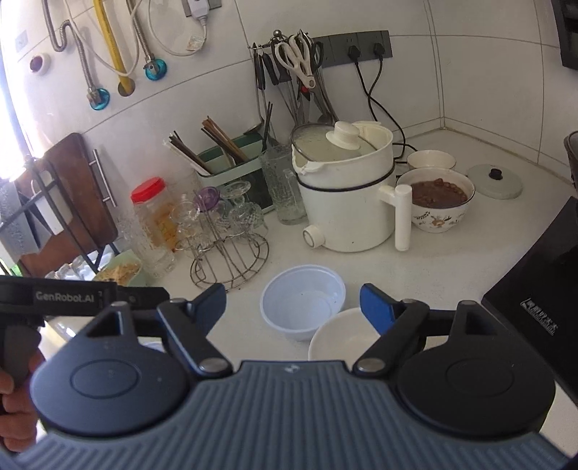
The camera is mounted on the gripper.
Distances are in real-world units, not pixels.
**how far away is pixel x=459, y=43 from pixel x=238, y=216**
82.5 centimetres

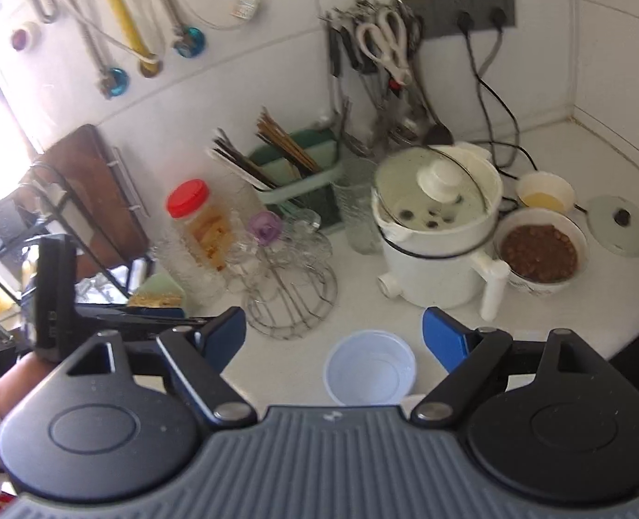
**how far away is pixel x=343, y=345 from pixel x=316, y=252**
15.0 centimetres

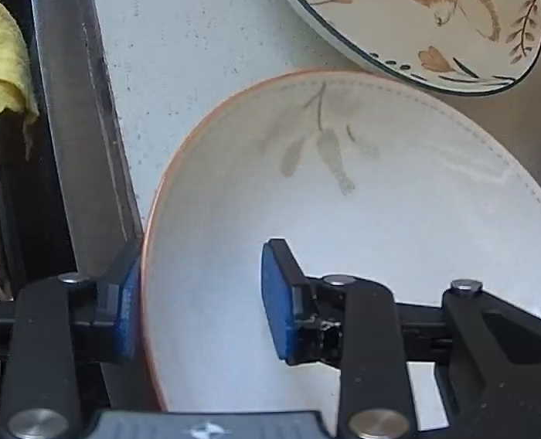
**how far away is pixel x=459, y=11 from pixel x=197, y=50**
14.8 centimetres

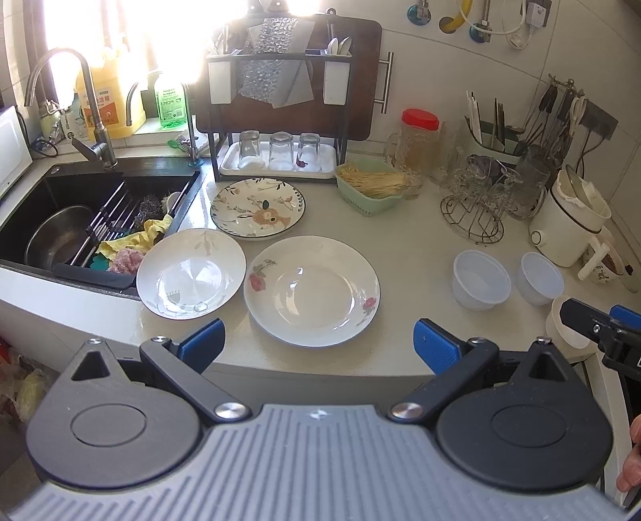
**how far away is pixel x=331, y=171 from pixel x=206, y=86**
33.0 centimetres

